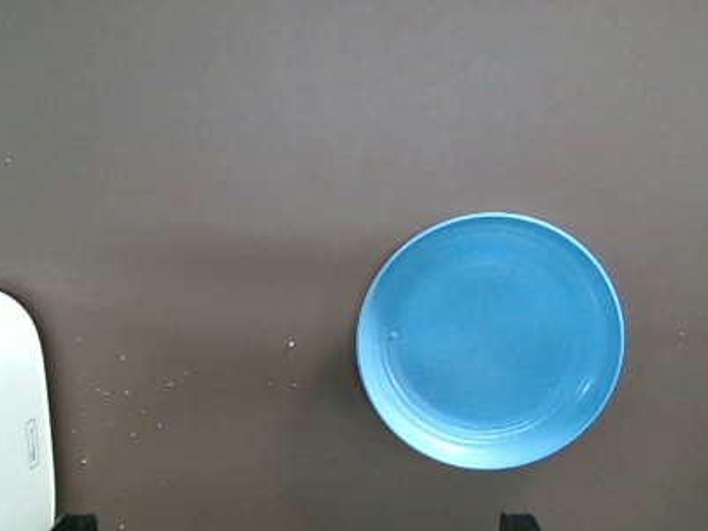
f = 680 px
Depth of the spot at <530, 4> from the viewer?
Looking through the camera, the spot at <530, 4> is about 49.2 cm away.

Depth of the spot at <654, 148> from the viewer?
Looking through the camera, the spot at <654, 148> is about 50.7 cm away.

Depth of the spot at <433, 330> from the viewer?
Looking through the camera, the spot at <433, 330> is about 52.3 cm away.

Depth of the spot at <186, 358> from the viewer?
Looking through the camera, the spot at <186, 358> is about 53.6 cm away.

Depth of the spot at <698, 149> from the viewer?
Looking through the camera, the spot at <698, 149> is about 50.7 cm away.

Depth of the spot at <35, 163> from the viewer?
Looking through the camera, the spot at <35, 163> is about 51.3 cm away.

